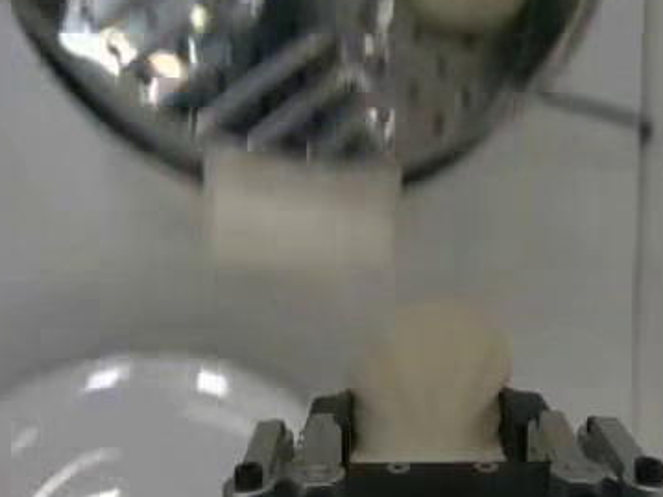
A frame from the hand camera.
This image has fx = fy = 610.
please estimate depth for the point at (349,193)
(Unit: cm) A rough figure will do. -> approximately 27 cm
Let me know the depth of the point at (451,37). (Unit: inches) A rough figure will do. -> approximately 13 in
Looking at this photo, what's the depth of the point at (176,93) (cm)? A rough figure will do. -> approximately 32 cm
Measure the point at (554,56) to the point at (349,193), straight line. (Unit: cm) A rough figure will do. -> approximately 12 cm
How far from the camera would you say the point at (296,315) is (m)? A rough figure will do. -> approximately 0.46 m
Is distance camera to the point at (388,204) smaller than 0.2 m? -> no
